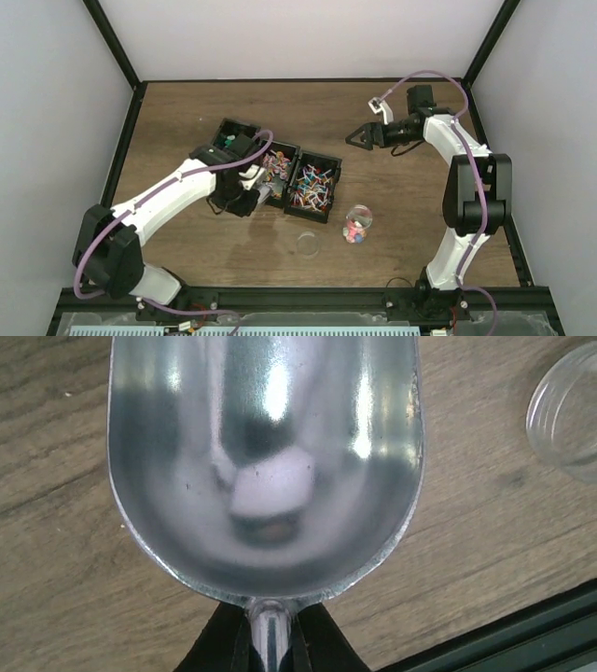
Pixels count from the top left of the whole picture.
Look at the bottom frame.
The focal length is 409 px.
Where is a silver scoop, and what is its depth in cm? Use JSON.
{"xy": [264, 357], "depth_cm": 9.4}
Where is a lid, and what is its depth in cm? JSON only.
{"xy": [567, 409], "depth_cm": 19.1}
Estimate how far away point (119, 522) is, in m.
0.189
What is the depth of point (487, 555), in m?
0.219
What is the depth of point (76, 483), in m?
0.179
